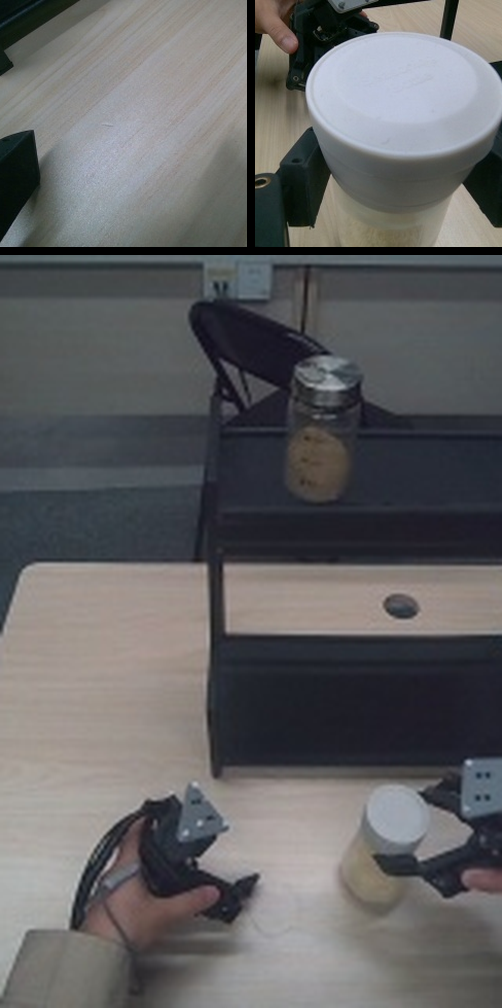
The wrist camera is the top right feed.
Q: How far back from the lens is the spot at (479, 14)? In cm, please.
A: 44.3 cm.
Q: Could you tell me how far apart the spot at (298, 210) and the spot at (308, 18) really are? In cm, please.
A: 20.3 cm.
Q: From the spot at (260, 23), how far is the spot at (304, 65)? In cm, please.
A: 7.0 cm.
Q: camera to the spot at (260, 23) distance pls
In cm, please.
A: 23.3 cm.
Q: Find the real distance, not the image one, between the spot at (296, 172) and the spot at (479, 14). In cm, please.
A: 49.4 cm.
